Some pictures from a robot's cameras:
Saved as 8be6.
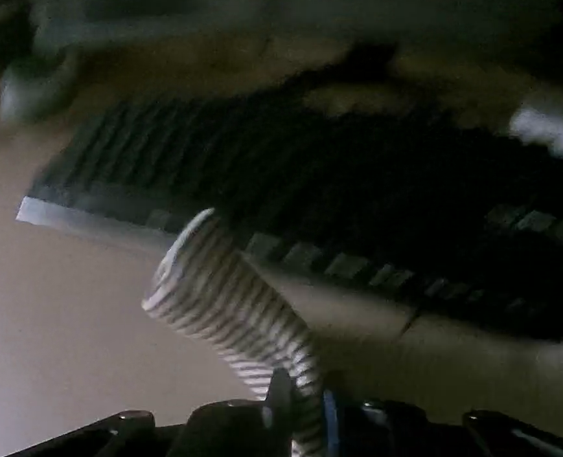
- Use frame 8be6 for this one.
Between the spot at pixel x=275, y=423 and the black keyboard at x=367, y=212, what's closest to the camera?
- Pretty sure it's the spot at pixel x=275, y=423.
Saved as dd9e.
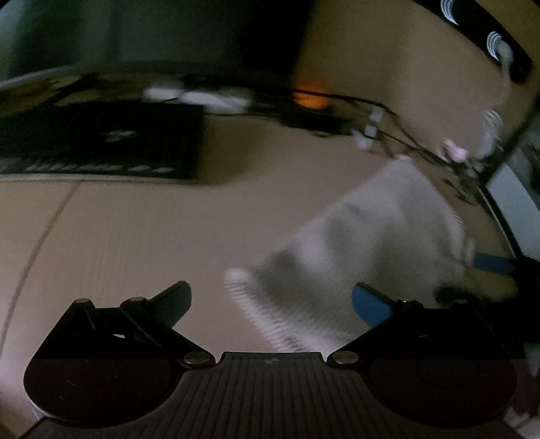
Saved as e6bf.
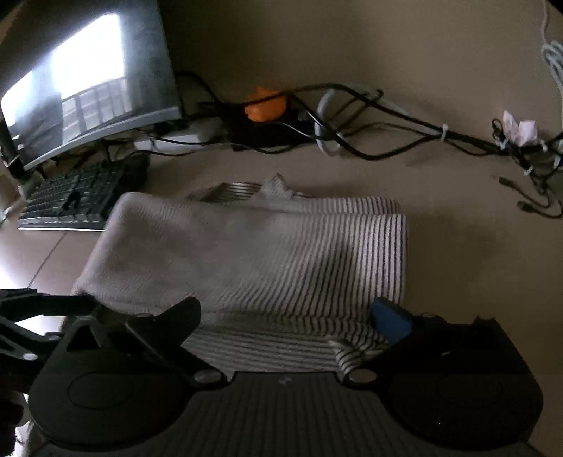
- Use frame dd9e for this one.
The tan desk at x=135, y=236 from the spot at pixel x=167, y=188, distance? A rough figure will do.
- 67 millimetres or so.
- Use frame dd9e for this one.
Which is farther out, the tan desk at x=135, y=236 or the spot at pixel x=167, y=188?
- My answer is the spot at pixel x=167, y=188.
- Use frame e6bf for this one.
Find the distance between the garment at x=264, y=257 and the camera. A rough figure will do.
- Depth: 180 millimetres.
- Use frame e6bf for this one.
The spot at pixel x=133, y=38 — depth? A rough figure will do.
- Its depth is about 198 millimetres.
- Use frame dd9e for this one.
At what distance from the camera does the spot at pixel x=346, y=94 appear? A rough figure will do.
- Approximately 407 millimetres.
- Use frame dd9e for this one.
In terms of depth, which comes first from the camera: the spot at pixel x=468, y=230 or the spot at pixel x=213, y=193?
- That's the spot at pixel x=213, y=193.
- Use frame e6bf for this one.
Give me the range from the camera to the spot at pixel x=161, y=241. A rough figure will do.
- 203 millimetres or so.
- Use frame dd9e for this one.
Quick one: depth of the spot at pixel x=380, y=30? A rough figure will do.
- Its depth is about 300 millimetres.
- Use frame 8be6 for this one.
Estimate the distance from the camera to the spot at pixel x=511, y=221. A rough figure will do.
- That's 213 millimetres.
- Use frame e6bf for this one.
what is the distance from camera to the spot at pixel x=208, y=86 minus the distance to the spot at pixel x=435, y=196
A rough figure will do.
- The gap is 132 millimetres.
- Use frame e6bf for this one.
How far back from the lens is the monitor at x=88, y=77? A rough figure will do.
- The depth is 249 millimetres.
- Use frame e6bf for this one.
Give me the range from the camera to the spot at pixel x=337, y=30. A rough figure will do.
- Approximately 244 millimetres.
